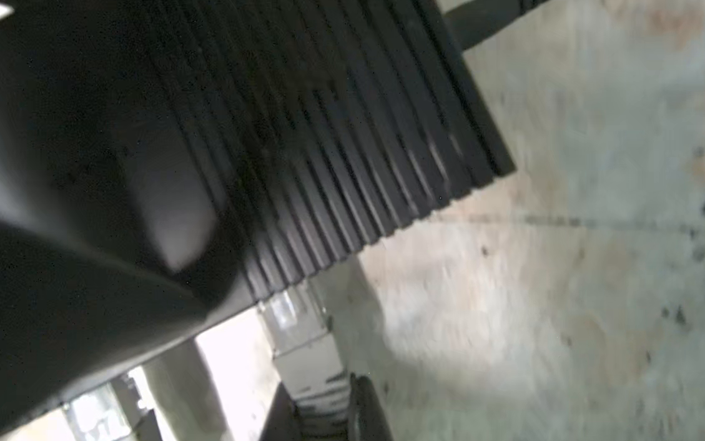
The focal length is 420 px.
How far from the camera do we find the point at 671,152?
0.345 feet

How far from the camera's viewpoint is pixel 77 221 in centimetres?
7.2

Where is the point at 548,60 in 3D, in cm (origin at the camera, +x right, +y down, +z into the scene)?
(4.7, -3.6, 10.1)

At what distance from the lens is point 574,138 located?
4.07 inches

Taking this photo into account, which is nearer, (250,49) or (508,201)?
(250,49)

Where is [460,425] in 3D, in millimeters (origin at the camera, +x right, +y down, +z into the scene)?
(25, 45, 111)

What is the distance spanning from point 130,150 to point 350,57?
41 millimetres

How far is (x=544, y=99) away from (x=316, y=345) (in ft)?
0.244

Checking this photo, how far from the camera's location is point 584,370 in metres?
0.111

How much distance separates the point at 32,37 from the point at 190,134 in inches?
1.31

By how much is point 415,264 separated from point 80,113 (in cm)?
7.7

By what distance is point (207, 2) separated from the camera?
69 mm

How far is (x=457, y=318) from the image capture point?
10.8 cm

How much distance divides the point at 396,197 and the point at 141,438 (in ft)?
0.218

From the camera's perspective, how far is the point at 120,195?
71mm

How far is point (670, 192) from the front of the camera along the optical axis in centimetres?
10.6

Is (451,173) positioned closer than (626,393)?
Yes

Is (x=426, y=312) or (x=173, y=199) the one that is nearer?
(x=173, y=199)

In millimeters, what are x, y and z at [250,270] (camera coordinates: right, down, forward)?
(-18, 8, 73)

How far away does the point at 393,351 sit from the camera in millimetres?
108

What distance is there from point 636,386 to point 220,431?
0.329 ft
